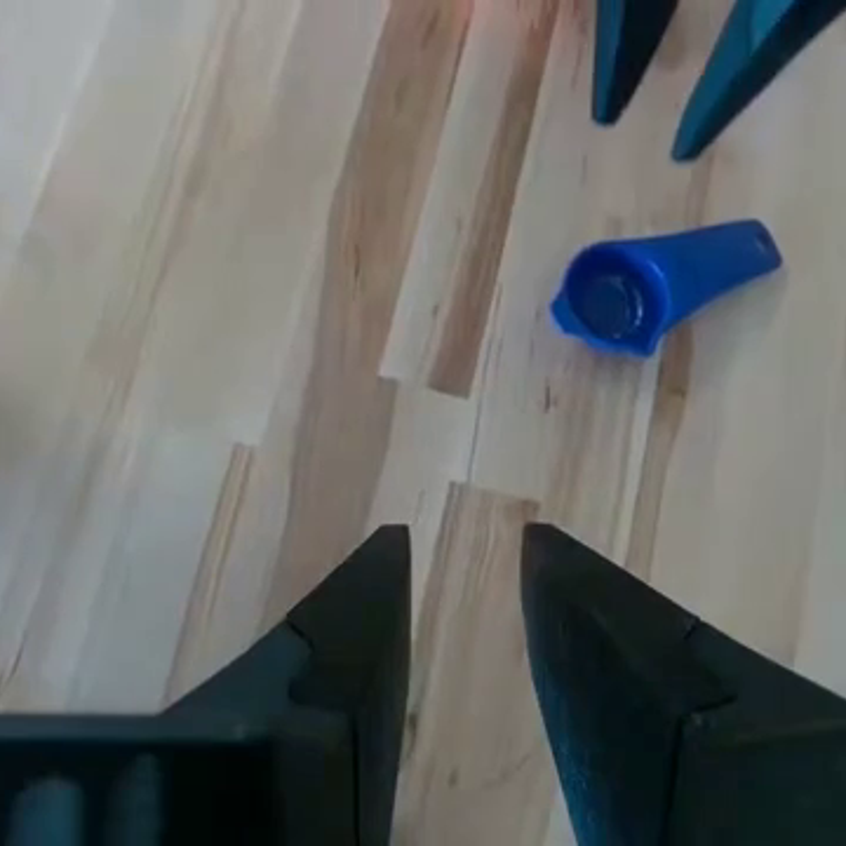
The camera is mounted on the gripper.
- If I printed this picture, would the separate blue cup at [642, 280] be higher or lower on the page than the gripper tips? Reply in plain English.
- The separate blue cup at [642, 280] is higher in the picture.
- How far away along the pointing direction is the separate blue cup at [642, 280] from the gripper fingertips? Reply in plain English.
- The separate blue cup at [642, 280] lies ahead of the gripper tips, along the gripper axis, by 26.9 centimeters.
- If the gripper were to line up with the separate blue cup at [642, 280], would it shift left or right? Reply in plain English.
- In the photo, the separate blue cup at [642, 280] is found to the right of the gripper.
